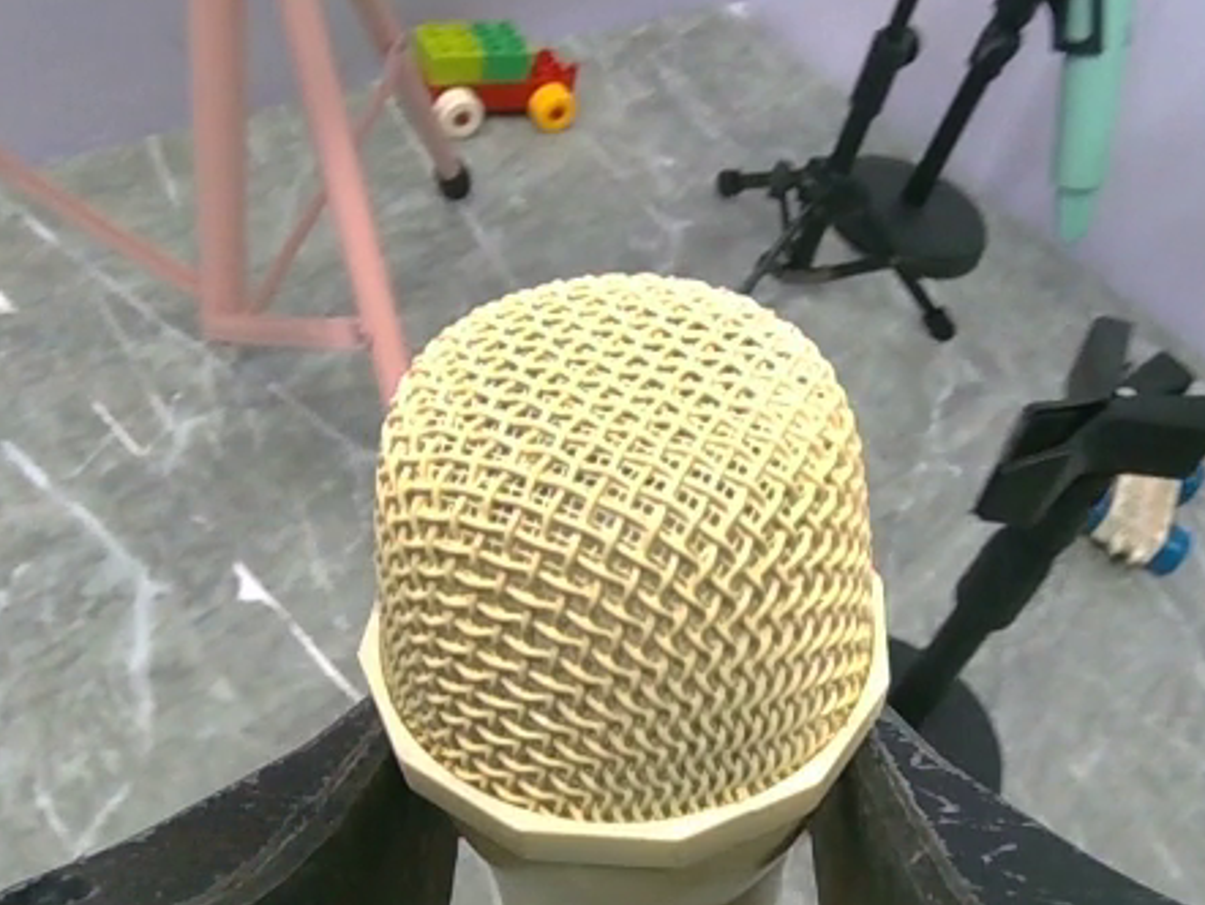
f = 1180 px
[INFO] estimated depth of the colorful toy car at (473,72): 70 cm.
